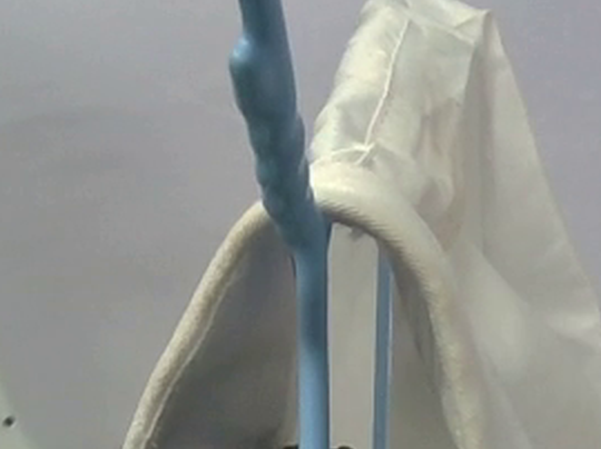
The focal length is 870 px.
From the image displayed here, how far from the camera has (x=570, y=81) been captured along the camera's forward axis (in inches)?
33.07

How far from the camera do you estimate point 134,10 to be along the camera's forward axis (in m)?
0.76

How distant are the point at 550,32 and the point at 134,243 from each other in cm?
42.8

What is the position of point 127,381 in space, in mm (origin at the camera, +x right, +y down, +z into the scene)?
(-167, 152, 837)

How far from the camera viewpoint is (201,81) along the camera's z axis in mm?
784

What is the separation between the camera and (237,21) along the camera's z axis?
2.553ft

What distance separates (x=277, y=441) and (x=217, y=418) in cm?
1.3

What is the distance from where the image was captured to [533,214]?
21.7 cm

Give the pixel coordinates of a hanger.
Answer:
[270, 81]

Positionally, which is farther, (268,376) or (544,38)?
(544,38)

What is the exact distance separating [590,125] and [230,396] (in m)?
0.79

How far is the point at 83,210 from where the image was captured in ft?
2.60

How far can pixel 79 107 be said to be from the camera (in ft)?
2.53

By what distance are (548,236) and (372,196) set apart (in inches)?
4.06

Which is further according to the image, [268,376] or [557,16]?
[557,16]

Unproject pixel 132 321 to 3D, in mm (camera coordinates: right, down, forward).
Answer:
(-159, 92, 824)

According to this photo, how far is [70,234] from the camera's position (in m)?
0.80

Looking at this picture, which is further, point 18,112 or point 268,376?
point 18,112
